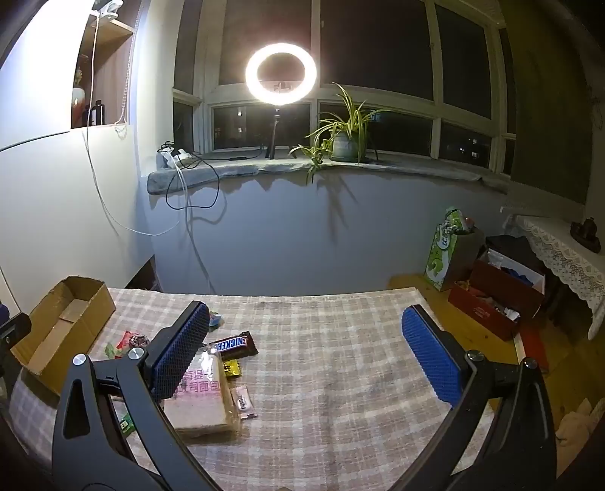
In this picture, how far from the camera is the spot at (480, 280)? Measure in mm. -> 645 mm
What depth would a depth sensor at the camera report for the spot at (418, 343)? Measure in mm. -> 89 mm
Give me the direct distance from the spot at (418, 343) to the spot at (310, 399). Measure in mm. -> 217 mm
